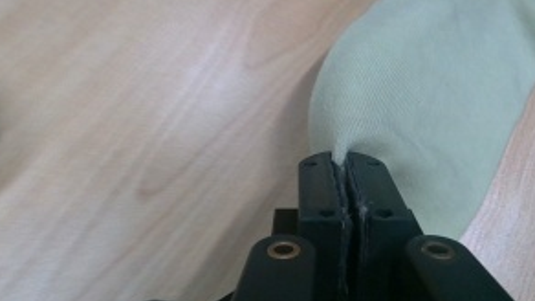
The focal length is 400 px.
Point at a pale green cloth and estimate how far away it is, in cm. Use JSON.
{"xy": [433, 68], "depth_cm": 13.2}
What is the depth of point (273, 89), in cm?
14.4
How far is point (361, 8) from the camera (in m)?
0.165
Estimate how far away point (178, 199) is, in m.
0.125
